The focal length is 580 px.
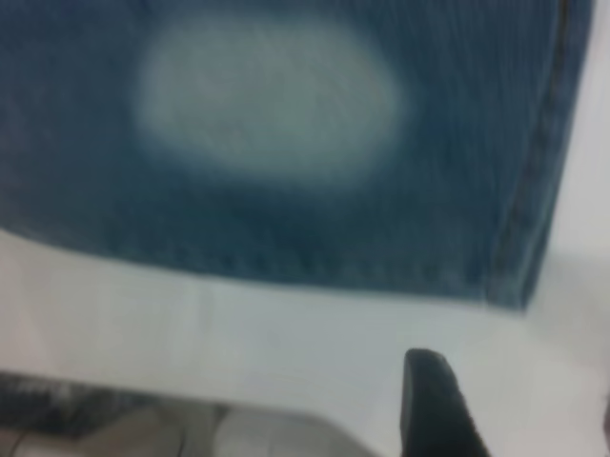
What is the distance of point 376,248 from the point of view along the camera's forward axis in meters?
0.311

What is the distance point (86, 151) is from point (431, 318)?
0.248 m

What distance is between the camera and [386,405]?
1.046 feet

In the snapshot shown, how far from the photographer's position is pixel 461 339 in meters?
0.299

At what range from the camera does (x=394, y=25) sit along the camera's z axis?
0.301 metres

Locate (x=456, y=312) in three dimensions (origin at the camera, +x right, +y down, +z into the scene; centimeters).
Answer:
(8.0, 4.1, 29.9)

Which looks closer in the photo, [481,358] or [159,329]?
[481,358]

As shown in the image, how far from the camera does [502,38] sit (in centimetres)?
28.2

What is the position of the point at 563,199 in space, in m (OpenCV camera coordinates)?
(0.125, -0.016, 0.276)

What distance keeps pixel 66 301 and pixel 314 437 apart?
0.666ft

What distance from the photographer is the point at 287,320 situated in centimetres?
34.1

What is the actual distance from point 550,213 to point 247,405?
0.677 ft

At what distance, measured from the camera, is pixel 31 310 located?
43.1 cm

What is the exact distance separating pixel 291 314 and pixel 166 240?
9.4cm

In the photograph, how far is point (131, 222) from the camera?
37.8 centimetres

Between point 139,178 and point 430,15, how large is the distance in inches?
7.82

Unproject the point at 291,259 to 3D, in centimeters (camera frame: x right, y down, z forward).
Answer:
(-0.5, 1.5, 33.1)

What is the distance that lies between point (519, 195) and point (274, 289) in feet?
0.478

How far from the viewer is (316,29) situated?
0.316m

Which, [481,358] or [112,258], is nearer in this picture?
[481,358]

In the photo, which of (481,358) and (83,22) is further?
(83,22)
